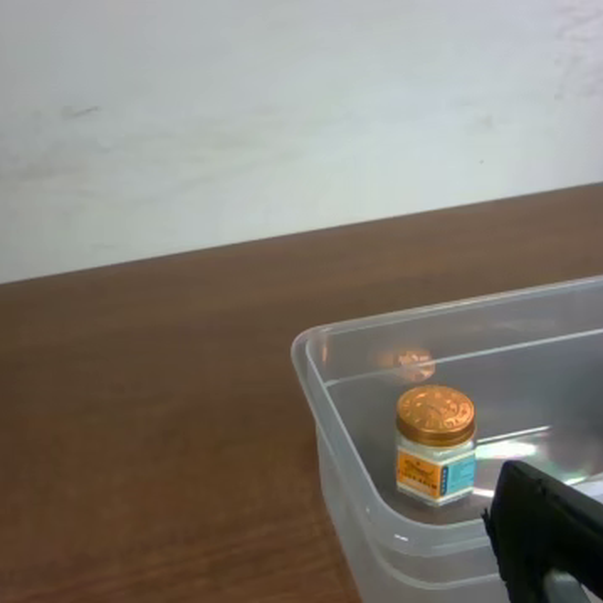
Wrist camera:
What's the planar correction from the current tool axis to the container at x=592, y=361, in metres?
Move 0.209 metres to the right and 0.098 metres down.
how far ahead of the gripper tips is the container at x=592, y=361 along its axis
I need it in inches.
The container at x=592, y=361: 7.8 inches.
